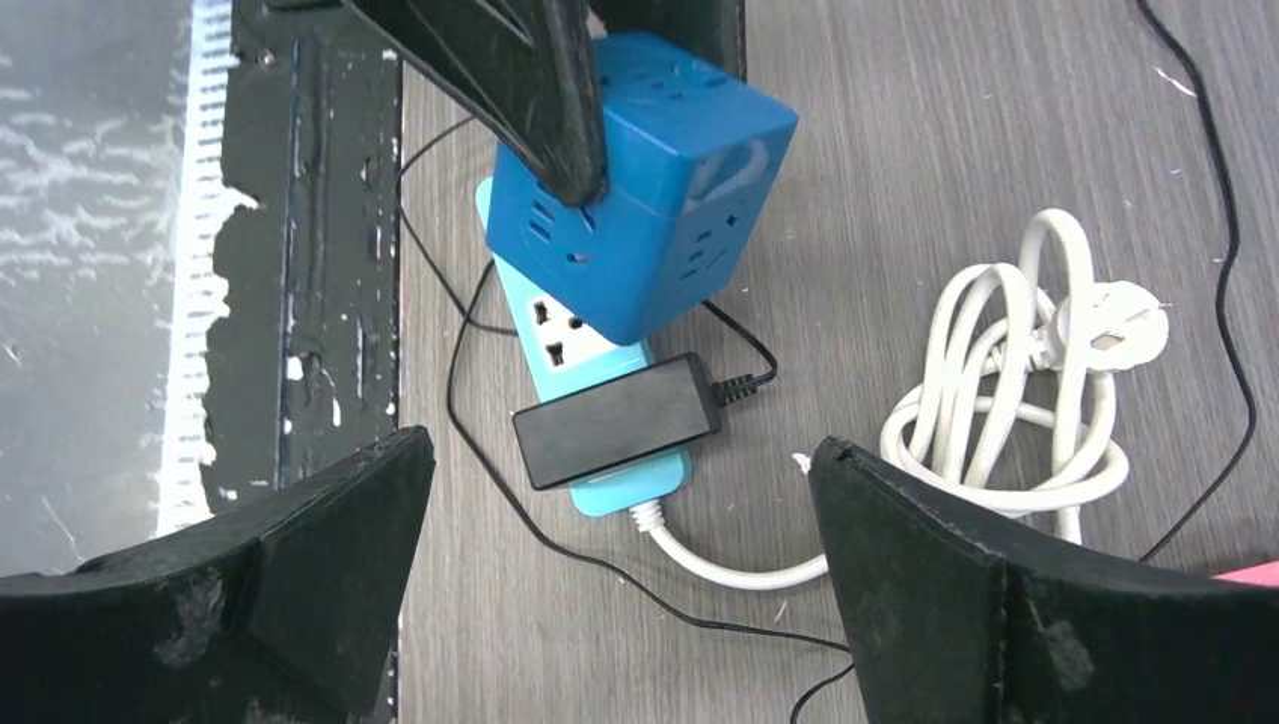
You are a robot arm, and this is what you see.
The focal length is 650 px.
**Hey, how would you shift the blue socket block located at (628, 257) so it ends up where the black adapter located at (623, 421) is? Use the camera's left/right, up/down and forward/back. Round it.**
left 0.00 m, then down 0.05 m, then forward 0.06 m

**I'm curious, is the black adapter narrower than 0.072 m? Reply YES or NO.**
YES

